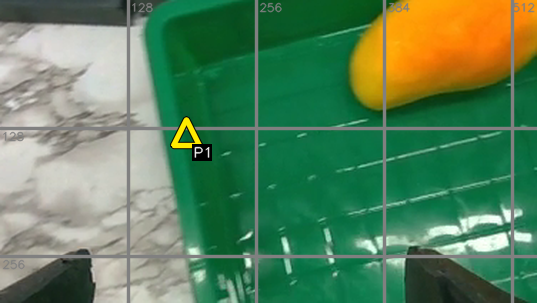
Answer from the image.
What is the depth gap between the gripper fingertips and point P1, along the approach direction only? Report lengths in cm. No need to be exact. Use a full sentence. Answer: Along the tool axis, point P1 sits beyond the tool tip by 14 cm.
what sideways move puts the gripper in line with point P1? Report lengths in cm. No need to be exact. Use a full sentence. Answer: The arm's lateral step to align the jaws with point P1 is 4 cm to the left.
